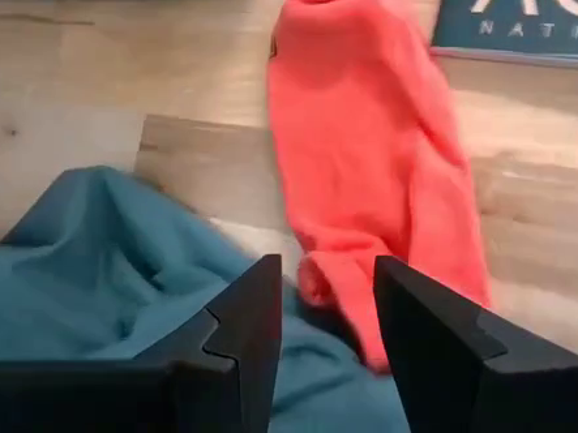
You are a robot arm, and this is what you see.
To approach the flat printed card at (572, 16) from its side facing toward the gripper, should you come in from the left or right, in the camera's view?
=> left
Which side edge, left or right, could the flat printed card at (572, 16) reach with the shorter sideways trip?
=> right
